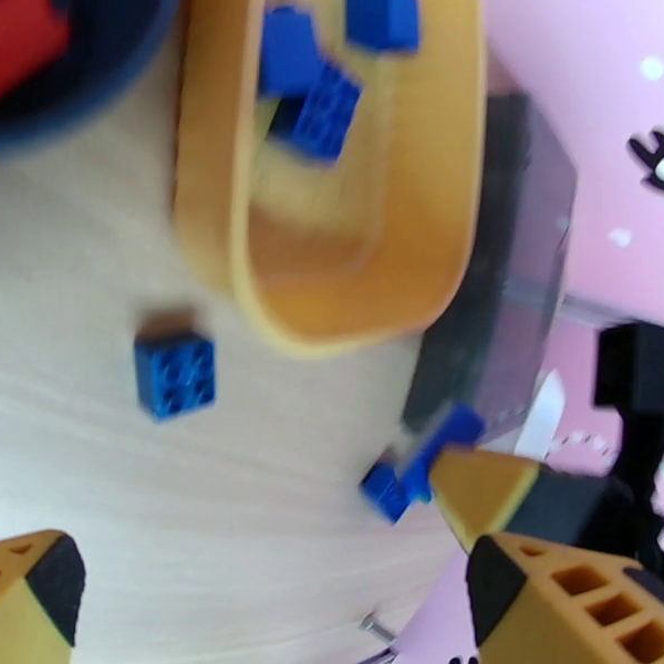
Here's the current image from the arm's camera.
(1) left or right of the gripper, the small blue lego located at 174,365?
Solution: left
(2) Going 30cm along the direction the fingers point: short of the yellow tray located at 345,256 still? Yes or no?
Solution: no
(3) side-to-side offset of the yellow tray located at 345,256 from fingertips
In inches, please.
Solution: 1.6in to the right
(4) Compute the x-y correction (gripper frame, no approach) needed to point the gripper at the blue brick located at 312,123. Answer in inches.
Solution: 0.7in to the right / 3.2in up
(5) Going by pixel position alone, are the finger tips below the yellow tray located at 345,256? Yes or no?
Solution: yes
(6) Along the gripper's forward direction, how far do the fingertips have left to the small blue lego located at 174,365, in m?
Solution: 0.108m
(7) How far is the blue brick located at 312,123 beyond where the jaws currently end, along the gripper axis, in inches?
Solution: 6.5in
